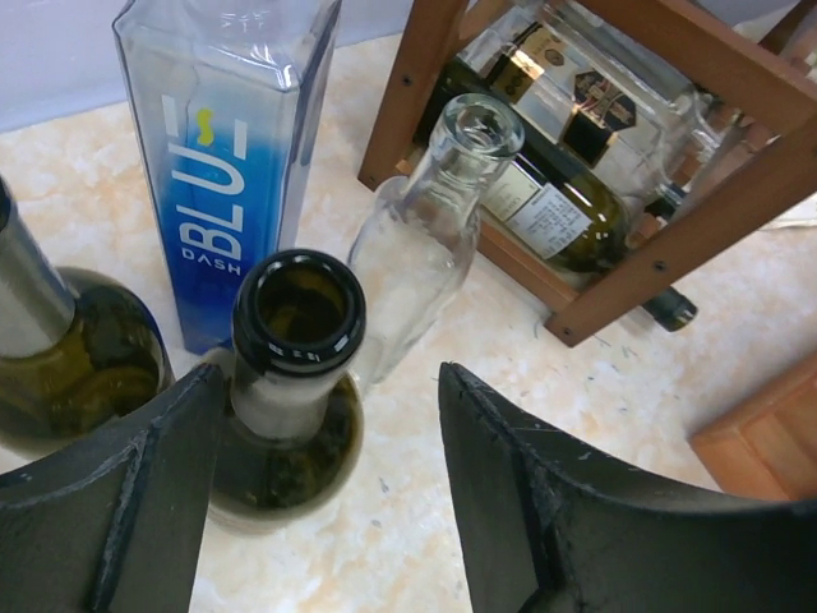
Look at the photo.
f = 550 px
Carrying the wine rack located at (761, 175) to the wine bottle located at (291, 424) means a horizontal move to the left in the frame.
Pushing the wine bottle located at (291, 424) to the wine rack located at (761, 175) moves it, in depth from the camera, farther
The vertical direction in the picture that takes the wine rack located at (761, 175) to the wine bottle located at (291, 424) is down.
